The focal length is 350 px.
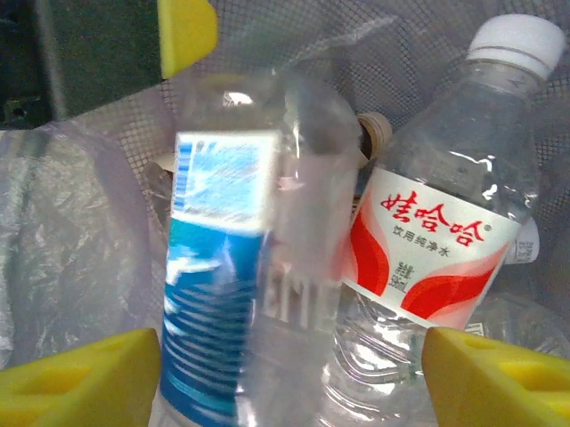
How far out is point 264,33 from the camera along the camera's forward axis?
162mm

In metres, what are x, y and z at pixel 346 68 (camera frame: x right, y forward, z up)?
(0.034, 0.194, 0.084)

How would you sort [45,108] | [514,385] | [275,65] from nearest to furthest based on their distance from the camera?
[514,385]
[45,108]
[275,65]

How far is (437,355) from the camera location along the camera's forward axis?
8.4 centimetres

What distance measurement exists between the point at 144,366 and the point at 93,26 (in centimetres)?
9.5

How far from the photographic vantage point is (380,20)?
6.41 inches

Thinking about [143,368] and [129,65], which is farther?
[129,65]

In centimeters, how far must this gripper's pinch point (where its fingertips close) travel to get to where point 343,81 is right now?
16.3

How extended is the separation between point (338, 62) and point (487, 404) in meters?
0.17

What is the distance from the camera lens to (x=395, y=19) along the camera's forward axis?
16.1cm

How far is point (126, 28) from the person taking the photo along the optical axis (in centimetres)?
10.5

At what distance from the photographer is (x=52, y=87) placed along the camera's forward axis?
100 mm

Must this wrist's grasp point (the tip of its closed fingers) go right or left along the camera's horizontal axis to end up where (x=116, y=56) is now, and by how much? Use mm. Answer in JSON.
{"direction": "left", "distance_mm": 53}

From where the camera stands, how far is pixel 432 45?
0.17 metres

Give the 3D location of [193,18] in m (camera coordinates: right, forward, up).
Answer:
(-0.033, 0.122, 0.070)

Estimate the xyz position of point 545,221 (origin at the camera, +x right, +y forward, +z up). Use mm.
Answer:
(144, 192, -2)

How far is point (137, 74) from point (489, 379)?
0.12 metres

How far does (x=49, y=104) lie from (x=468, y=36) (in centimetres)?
17.1

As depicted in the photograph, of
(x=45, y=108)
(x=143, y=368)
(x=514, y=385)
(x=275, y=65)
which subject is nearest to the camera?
(x=514, y=385)

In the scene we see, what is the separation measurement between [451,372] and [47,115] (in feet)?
0.43

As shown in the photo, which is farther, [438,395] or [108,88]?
[108,88]

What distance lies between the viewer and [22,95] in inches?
3.98

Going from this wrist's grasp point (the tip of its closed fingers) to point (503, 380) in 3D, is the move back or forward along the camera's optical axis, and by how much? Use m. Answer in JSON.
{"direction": "back", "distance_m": 0.030}

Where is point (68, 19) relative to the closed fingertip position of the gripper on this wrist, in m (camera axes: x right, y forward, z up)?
(-0.062, 0.003, 0.090)

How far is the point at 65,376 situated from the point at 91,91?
80mm

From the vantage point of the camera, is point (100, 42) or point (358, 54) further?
point (358, 54)

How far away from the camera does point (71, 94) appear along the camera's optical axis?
102 mm
